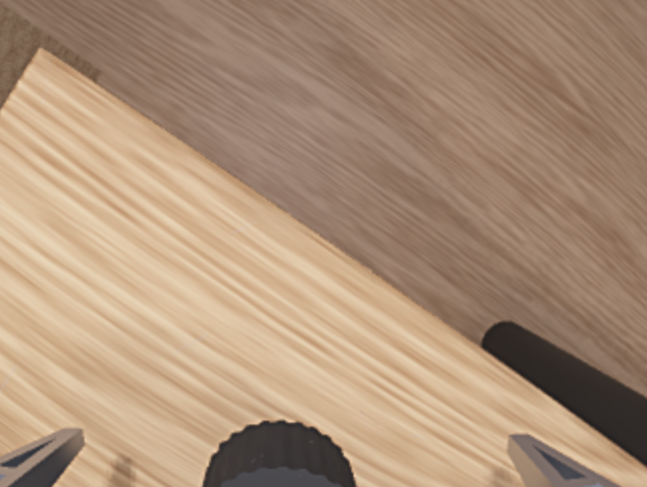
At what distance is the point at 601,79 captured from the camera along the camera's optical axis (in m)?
0.924

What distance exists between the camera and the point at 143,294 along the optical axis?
0.154 metres

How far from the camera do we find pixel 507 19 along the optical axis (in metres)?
0.902

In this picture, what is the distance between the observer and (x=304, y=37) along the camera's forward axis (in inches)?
34.62

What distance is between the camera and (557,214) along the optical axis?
3.079ft

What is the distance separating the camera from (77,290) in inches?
5.98

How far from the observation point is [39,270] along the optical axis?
0.151m

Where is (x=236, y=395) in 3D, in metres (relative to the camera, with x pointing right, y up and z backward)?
(-0.026, -0.044, -0.158)

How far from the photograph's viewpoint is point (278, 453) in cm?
13.7

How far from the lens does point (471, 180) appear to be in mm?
921
